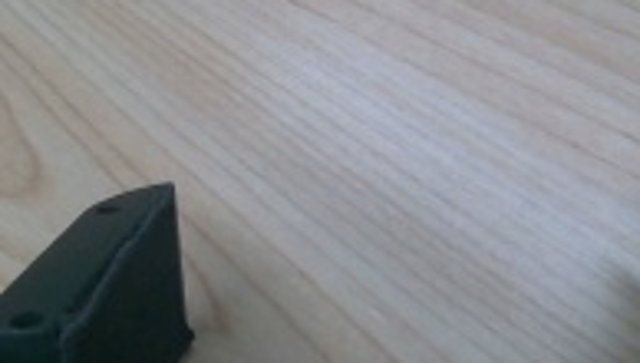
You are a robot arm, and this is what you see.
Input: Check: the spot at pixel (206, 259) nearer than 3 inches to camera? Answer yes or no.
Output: no
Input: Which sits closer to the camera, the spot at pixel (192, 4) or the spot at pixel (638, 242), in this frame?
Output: the spot at pixel (638, 242)
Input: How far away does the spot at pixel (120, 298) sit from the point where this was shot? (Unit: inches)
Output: 2.9 inches
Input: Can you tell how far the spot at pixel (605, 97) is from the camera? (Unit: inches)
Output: 4.9 inches
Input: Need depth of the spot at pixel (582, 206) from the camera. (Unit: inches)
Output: 4.5 inches
